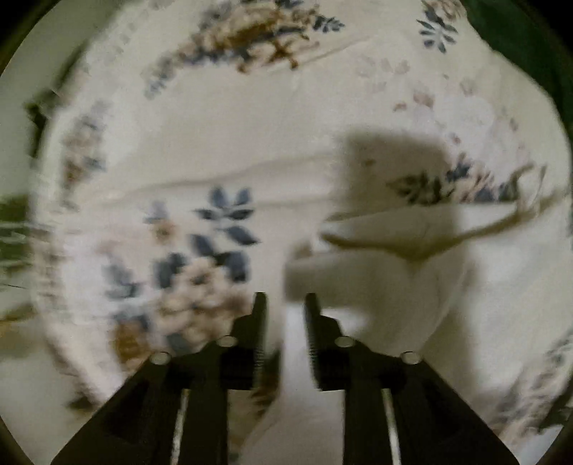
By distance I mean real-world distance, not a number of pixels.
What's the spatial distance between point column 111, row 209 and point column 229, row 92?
17.4 cm
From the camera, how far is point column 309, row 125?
13.9 cm
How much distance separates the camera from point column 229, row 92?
15.0 cm
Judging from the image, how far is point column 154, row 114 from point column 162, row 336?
22.4 cm
